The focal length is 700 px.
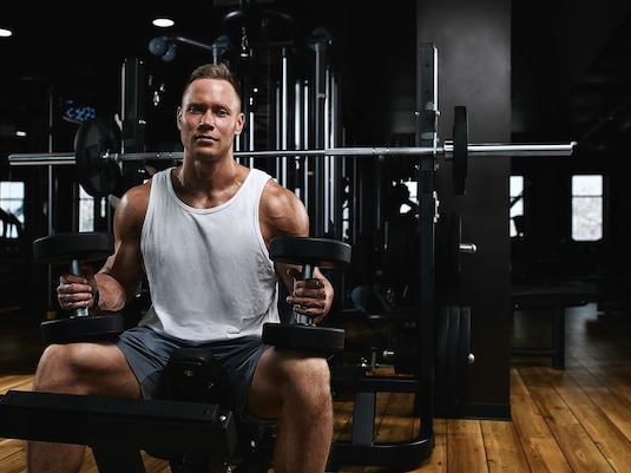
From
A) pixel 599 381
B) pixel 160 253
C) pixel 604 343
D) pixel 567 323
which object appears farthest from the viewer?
pixel 567 323

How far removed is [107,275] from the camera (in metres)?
1.79

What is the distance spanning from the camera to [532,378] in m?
4.03

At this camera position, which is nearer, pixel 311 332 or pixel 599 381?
pixel 311 332

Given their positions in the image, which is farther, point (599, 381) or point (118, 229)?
point (599, 381)

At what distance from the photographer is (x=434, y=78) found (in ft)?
7.63

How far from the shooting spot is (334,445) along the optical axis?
2302 millimetres

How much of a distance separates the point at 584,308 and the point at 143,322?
789 cm

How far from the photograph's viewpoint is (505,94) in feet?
9.89

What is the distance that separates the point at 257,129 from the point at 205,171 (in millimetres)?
8702

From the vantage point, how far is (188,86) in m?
1.81

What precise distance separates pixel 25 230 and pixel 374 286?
456 centimetres

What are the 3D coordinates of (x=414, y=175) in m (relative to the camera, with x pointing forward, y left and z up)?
(3.14, -0.44, 0.28)

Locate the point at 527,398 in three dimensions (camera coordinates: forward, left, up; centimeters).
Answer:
(348, -105, -80)

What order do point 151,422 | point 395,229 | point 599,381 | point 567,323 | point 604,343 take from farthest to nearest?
1. point 567,323
2. point 604,343
3. point 599,381
4. point 395,229
5. point 151,422

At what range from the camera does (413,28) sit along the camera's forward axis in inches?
220

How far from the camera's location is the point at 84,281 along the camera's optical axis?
1466mm

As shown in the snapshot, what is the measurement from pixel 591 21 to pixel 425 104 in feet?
12.9

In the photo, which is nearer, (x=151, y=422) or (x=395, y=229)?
(x=151, y=422)

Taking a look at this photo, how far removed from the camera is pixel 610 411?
10.5 ft

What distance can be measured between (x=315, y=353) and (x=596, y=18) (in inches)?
197

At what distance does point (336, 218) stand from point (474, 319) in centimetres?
106

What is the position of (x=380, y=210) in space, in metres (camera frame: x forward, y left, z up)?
(6.82, -0.63, 0.25)
